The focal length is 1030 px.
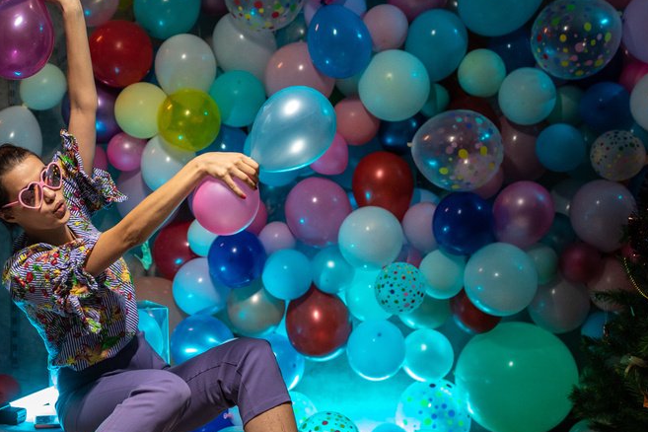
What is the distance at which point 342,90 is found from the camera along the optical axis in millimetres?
3525

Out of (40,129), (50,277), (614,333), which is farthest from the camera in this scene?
(40,129)

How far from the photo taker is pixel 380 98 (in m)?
3.34

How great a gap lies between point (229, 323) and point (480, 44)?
1.29 m

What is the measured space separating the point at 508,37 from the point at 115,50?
4.31 ft

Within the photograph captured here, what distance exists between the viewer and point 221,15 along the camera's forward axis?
3.68m

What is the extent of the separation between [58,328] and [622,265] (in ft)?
6.00

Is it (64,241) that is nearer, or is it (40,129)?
(64,241)

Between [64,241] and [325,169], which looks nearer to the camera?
[64,241]

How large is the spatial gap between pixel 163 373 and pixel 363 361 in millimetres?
1167

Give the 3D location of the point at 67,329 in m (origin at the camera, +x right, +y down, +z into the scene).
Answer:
(-0.61, 0.27, 2.42)

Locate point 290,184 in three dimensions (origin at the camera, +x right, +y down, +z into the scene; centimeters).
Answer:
(-12, -11, 370)

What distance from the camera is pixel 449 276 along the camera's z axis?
11.3ft

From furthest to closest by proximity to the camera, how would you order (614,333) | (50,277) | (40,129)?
(40,129) → (614,333) → (50,277)

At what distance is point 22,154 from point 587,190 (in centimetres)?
183

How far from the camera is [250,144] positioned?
2.80 meters

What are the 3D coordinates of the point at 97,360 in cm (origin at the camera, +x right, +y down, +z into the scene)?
(-54, 35, 244)

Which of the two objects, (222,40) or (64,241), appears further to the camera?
(222,40)

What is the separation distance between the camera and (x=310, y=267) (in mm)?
3471

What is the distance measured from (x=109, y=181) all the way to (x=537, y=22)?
4.75ft

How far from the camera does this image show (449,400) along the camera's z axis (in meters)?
3.37

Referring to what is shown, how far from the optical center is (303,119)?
2.73 metres

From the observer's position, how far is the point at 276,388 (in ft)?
7.79
